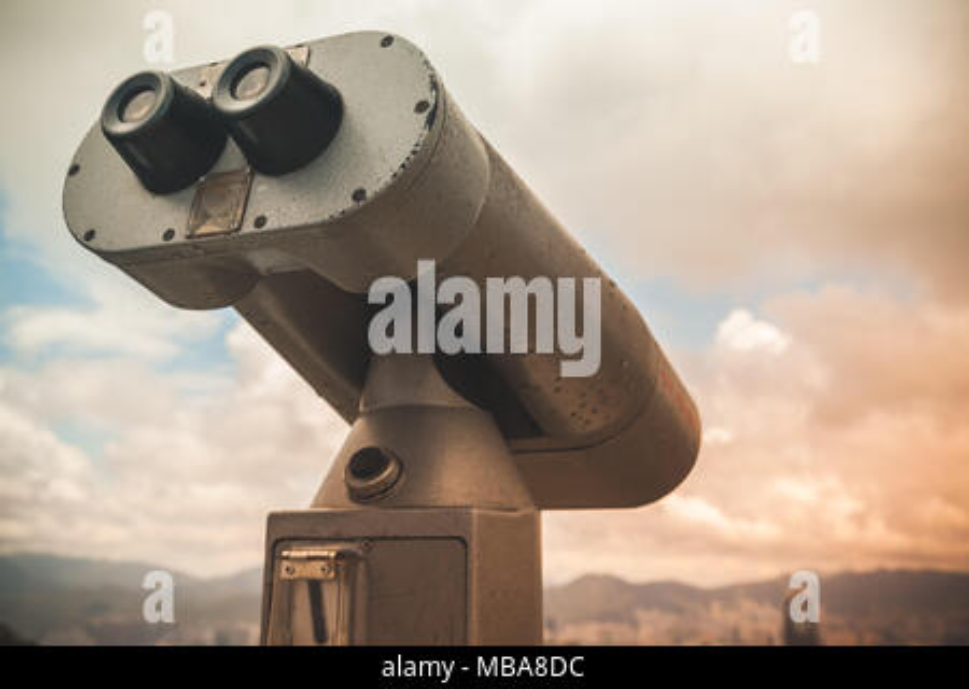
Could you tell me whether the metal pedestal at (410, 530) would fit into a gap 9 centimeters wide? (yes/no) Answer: No
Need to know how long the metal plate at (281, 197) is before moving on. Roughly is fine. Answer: around 22 centimeters
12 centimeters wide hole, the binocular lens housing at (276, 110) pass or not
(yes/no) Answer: Yes
